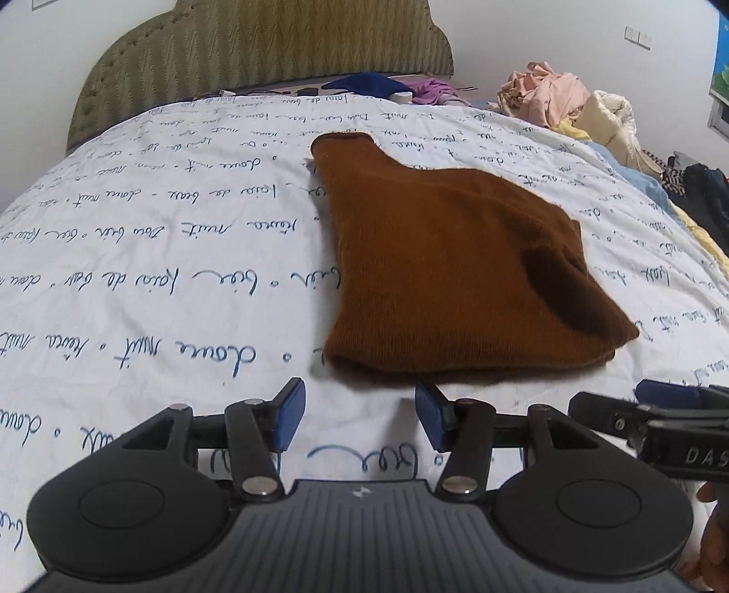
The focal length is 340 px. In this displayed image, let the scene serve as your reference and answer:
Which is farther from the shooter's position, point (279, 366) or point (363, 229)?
point (363, 229)

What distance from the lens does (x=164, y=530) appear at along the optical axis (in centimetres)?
4.3

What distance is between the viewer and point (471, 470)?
6.6 centimetres

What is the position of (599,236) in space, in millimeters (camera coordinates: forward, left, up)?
(323, -282, 78)

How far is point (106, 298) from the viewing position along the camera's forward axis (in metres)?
0.204

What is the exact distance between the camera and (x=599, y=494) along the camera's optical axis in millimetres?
48

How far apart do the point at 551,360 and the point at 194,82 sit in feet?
3.876

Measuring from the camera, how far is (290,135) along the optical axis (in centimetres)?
45.1

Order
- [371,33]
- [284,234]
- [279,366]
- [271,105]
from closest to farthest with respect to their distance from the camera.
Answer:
[279,366], [284,234], [271,105], [371,33]

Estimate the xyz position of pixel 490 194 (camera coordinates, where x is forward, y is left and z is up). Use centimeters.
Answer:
(29.3, -12.3, 10.3)

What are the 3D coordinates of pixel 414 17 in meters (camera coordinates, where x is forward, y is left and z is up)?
(1.335, -0.294, 1.533)

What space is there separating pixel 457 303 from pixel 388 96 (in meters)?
1.011

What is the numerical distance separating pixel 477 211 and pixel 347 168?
0.386 feet

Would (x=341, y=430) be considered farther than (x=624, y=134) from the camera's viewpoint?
No

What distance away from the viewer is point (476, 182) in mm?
309

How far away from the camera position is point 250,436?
78 mm

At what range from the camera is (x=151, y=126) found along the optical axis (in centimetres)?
43.9

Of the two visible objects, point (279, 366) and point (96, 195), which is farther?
point (96, 195)

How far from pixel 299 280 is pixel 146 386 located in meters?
0.125

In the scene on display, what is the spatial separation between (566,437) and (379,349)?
103 mm

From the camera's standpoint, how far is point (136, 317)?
0.197 meters

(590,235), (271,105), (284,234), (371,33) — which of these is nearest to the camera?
(284,234)
